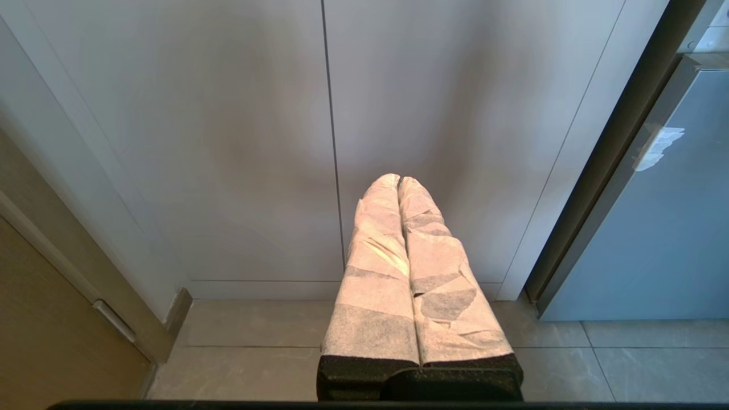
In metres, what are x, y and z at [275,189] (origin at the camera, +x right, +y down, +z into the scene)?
(-0.184, -0.039, 0.826)

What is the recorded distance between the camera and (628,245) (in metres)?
0.850

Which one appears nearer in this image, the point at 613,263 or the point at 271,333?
the point at 613,263

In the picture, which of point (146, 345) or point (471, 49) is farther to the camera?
point (146, 345)

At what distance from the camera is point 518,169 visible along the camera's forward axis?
31.50 inches

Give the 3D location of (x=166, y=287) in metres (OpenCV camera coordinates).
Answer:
(-0.516, 0.215, 1.006)

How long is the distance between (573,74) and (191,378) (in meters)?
1.106

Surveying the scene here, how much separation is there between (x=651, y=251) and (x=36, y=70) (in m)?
1.269

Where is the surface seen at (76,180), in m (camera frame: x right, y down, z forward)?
(-0.516, -0.048, 0.689)

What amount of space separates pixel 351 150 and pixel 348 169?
0.171 feet

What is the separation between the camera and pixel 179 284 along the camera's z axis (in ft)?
3.522

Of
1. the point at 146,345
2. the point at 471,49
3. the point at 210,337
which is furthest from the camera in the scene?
the point at 210,337

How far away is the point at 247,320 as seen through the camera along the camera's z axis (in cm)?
110.6

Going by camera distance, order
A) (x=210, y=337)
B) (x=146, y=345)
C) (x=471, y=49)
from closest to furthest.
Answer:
(x=471, y=49)
(x=146, y=345)
(x=210, y=337)

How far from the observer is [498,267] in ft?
3.423

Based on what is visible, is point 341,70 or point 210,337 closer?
point 341,70

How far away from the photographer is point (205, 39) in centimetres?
59.6

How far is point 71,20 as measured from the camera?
569mm

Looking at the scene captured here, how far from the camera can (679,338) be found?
107.2cm

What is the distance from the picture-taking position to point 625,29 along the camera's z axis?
595mm

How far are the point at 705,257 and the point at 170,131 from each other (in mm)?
1218

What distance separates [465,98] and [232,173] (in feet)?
1.600

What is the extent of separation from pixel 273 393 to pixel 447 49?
2.928 ft
